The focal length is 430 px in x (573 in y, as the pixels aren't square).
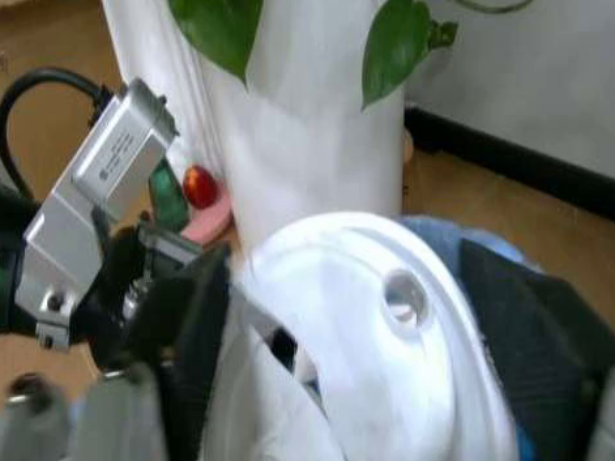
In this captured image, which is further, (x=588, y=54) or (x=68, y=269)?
(x=588, y=54)

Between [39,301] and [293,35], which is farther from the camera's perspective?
[293,35]

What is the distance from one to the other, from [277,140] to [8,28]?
0.70 m

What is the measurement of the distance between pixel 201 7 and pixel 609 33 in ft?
2.20

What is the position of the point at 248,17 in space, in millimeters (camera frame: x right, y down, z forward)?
(-64, -176, 475)

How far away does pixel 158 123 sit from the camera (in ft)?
0.86

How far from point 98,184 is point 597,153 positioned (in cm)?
85.8

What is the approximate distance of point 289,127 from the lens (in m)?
0.65

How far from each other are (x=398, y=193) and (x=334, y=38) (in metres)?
0.31

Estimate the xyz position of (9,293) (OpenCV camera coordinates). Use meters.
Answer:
(-0.170, 0.027, 0.235)

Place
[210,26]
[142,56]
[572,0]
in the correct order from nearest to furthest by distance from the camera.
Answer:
[210,26]
[572,0]
[142,56]

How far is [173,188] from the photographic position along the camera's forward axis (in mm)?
962

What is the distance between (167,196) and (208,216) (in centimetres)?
9.7

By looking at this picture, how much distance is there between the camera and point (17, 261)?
0.24 m

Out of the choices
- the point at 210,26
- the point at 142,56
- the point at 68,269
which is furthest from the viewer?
the point at 142,56

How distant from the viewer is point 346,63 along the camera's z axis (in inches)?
24.31

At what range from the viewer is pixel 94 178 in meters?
0.25

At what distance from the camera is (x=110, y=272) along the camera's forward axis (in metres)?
0.24

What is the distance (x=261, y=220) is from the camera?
764 mm

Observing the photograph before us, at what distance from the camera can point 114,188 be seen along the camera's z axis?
0.25 m

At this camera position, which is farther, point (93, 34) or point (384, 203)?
point (93, 34)

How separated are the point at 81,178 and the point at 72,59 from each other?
93.7cm

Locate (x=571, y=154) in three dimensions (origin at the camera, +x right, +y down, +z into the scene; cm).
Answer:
(51.4, -11.0, 82.1)
